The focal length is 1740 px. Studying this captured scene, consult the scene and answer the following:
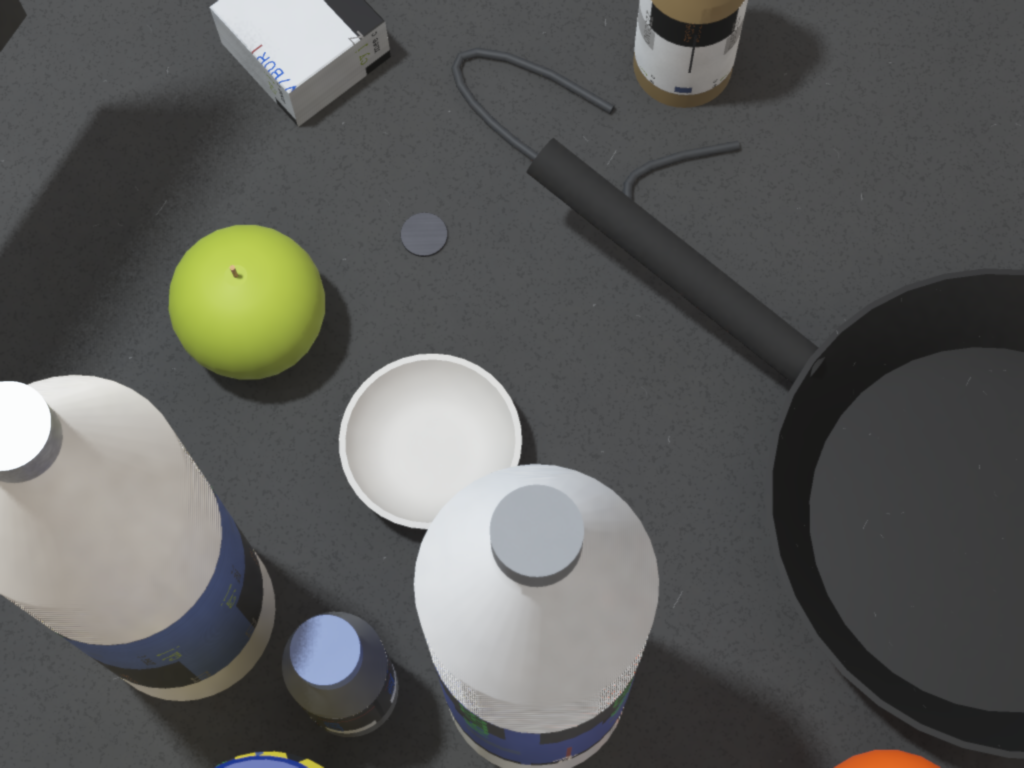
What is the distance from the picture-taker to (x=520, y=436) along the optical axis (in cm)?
85.9

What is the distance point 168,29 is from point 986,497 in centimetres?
50.5

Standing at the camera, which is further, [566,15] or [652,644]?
[566,15]

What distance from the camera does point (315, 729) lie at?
2.755ft

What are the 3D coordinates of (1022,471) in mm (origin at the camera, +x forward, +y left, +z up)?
(872, -256, -44)

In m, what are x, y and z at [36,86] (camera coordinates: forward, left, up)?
(0.952, 0.260, 0.163)

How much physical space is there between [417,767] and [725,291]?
27.4 centimetres

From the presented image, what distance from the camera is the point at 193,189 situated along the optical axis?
0.932 m

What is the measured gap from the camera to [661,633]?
2.797ft

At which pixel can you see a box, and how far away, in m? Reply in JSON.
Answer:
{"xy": [303, 47], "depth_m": 0.913}

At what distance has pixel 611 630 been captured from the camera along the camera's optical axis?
59.9 centimetres

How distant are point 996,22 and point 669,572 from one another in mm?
361

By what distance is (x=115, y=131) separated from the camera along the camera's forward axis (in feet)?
3.094

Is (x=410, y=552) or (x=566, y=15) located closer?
(x=410, y=552)

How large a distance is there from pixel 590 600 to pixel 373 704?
23.0 cm

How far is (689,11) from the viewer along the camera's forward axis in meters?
0.849

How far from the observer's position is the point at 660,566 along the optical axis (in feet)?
2.832

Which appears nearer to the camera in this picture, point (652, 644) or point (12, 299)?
point (652, 644)
